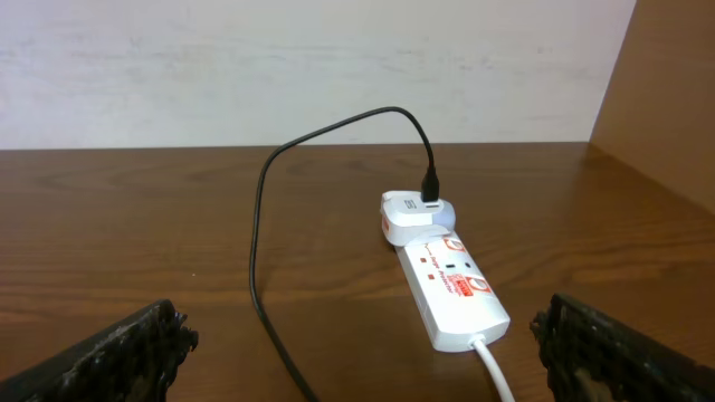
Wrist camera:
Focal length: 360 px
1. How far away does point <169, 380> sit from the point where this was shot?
Roughly 8.6 centimeters.
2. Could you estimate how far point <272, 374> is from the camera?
Roughly 26.3 centimeters.
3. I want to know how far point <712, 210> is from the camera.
Roughly 49.2 centimeters.
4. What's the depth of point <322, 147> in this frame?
Roughly 61.9 centimeters.
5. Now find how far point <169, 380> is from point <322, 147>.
Roughly 54.9 centimeters.
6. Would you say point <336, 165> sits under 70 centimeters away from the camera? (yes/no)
Yes.
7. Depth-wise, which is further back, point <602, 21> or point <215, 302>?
Point <602, 21>.
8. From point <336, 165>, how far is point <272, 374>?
Roughly 35.0 centimeters.
